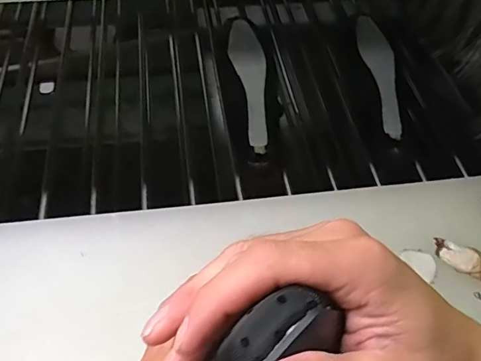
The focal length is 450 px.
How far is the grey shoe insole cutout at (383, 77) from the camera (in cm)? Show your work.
Edge pixels: (361, 16), (400, 139)
Physical size ≈ 19.2 cm
Size in pixels = √((400 − 361)² + (139 − 16)²) = 129 px
Depth = focal length × physical size / size in pixels = 450 × 19.2 / 129 = 67.0 cm
